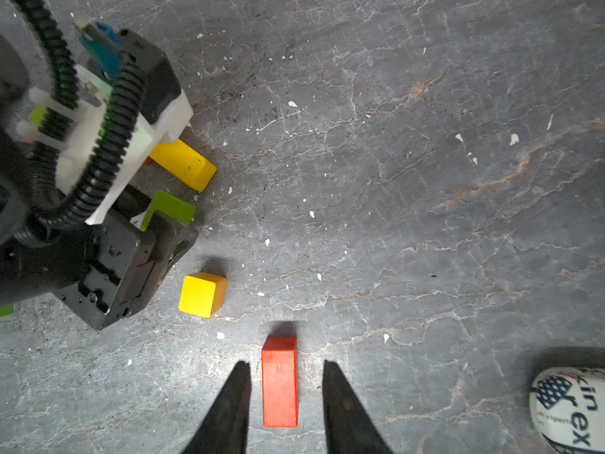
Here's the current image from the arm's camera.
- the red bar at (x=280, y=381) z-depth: 8.4in
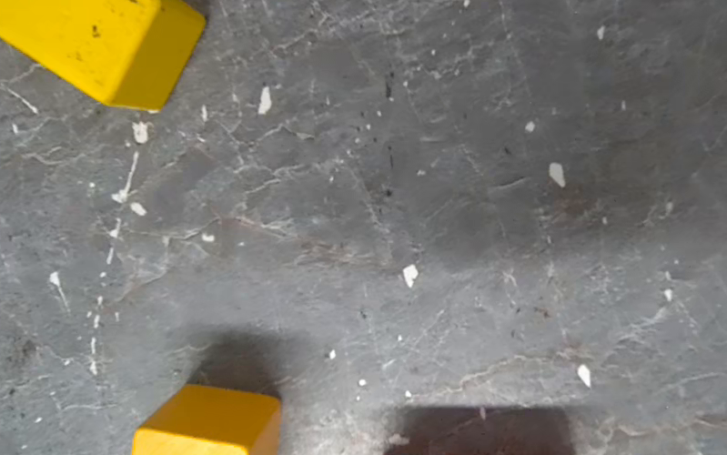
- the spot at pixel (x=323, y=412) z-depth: 7.5in
